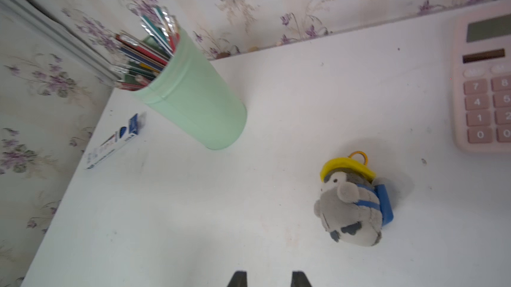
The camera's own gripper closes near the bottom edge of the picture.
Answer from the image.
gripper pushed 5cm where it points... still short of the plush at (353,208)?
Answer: Yep
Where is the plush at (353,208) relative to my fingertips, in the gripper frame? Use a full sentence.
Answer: In the end effector's own frame, reaching the plush at (353,208) takes a move of 8.0cm to the right, 2.6cm down and 8.8cm forward.
